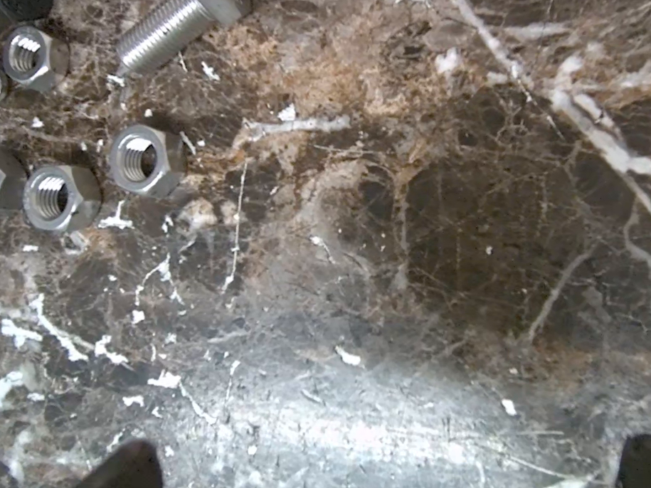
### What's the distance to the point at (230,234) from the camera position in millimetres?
191

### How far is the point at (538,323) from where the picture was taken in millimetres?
157

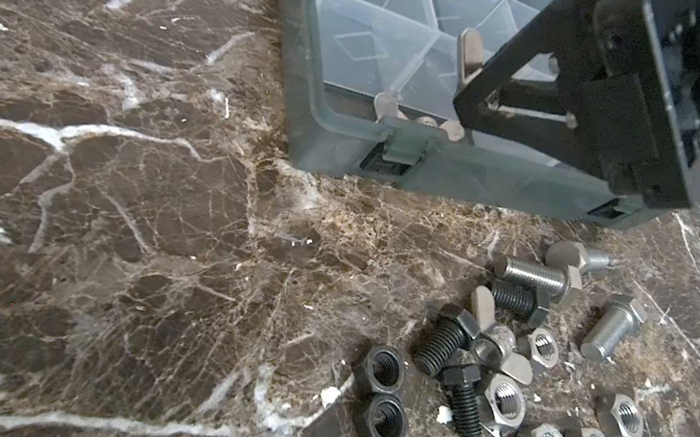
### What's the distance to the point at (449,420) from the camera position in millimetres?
222

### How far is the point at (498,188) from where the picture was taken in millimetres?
276

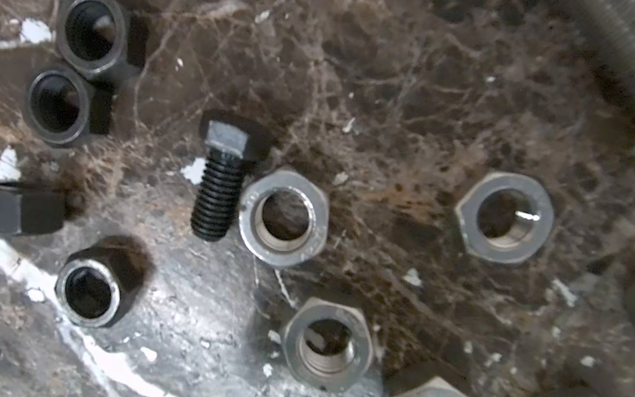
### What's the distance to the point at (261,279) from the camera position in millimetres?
124

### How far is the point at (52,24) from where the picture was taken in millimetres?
117

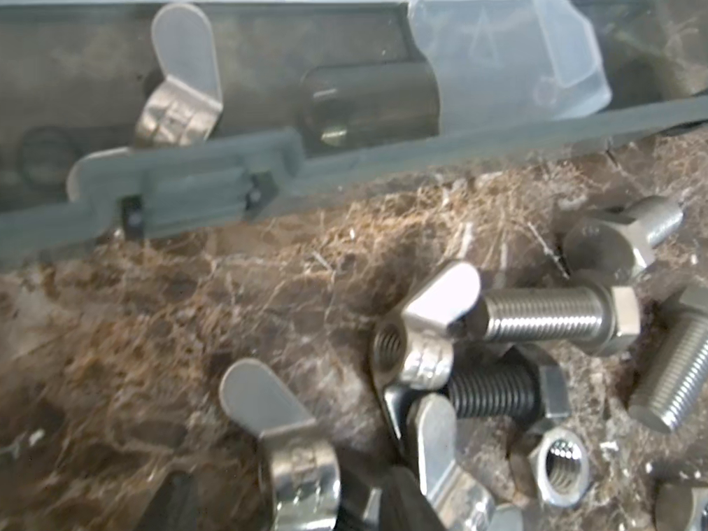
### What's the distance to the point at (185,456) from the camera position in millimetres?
116

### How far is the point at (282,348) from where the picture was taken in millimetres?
132

